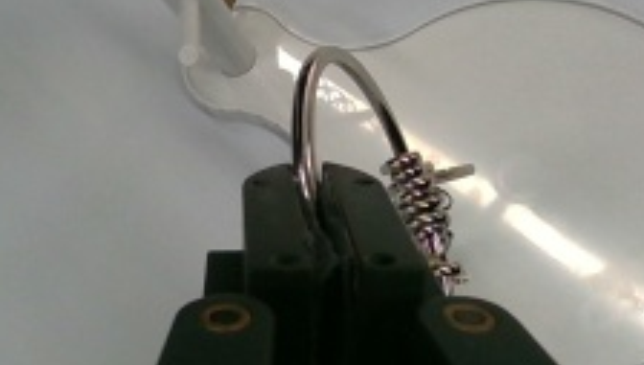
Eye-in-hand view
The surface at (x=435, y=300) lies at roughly 0.079 meters from the camera.
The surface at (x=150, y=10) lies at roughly 0.343 meters from the camera.
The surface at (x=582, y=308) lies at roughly 0.257 meters from the camera.
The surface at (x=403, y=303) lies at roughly 0.081 meters from the camera.
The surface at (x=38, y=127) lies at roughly 0.340 meters from the camera.
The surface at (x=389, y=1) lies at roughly 0.316 meters from the camera.
